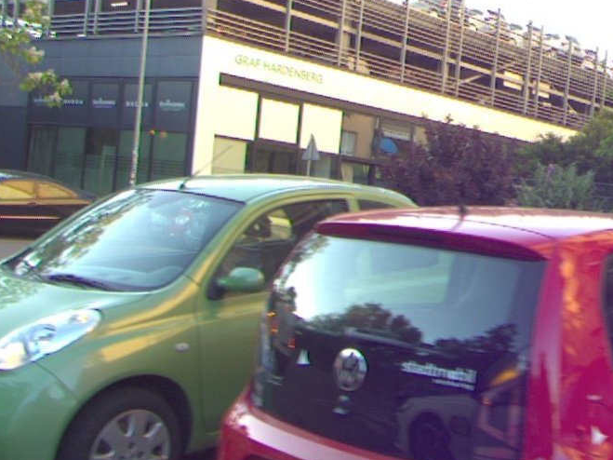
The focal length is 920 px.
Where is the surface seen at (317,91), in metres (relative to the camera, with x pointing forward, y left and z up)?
(31.82, -0.47, 4.46)

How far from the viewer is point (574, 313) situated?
2697 millimetres

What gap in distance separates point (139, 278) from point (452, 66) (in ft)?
130

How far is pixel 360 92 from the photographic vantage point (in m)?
33.0

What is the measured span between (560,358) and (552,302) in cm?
17

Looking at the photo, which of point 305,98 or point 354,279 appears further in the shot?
point 305,98

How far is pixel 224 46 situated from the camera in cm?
2950

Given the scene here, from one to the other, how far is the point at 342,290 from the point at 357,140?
49.8 metres

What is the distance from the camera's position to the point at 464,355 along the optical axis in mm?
4036

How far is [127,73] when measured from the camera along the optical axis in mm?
31674

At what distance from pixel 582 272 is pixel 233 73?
27581mm

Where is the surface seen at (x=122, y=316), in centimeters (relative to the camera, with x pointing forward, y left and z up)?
(449, 80, -38)

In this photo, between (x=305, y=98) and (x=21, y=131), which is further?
(x=21, y=131)

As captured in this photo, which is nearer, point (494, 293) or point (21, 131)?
point (494, 293)

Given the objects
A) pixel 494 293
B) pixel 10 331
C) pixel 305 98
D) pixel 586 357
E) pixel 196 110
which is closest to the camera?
pixel 586 357

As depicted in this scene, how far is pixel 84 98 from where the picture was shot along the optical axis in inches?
1314

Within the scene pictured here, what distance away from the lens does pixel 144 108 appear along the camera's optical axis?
102ft

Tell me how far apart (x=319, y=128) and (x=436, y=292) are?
29338 mm

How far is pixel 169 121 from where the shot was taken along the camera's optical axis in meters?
30.1

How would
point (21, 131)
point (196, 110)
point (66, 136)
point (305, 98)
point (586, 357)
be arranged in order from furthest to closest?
point (66, 136)
point (21, 131)
point (305, 98)
point (196, 110)
point (586, 357)

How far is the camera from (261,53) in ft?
99.5

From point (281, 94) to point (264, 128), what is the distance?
1222mm

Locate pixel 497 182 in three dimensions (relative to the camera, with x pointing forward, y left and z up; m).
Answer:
(12.55, -2.61, 0.65)
